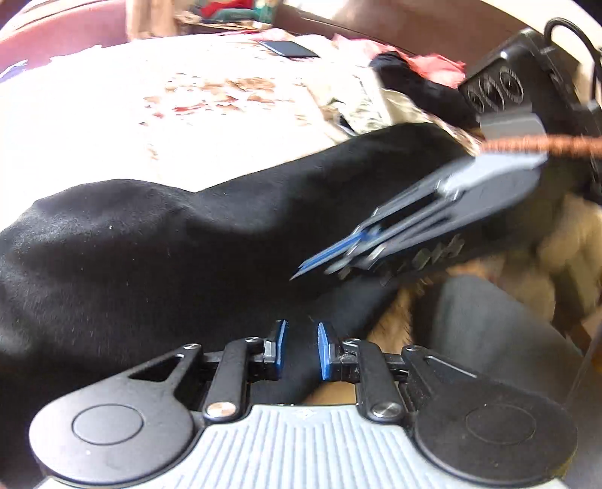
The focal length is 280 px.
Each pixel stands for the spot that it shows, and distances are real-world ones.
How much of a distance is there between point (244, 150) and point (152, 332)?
24.5 centimetres

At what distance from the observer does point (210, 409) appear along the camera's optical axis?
61 mm

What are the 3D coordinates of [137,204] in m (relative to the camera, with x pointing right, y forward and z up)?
(-0.117, 0.171, 0.042)

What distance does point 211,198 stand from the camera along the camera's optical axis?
209mm

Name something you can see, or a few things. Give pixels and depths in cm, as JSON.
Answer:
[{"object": "floral bedspread", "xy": [132, 113], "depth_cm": 32.6}, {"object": "grey-clad leg", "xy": [489, 339], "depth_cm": 21.6}, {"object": "dark phone", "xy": [290, 48], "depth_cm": 82.6}]

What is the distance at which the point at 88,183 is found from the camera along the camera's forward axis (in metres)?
0.163

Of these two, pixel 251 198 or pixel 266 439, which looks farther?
pixel 251 198

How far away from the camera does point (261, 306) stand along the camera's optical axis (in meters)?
0.196

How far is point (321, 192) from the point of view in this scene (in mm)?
254

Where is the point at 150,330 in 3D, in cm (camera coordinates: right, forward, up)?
(-9.4, 15.2, -4.1)

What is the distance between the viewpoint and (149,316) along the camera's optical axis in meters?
0.154

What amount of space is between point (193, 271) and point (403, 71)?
2.431 ft

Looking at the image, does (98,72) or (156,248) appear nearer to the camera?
(156,248)

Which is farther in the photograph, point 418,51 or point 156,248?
point 418,51

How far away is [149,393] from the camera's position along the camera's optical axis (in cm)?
6.1

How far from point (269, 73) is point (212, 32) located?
1.163 m

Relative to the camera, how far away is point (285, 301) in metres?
0.205

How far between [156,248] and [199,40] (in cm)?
101.5
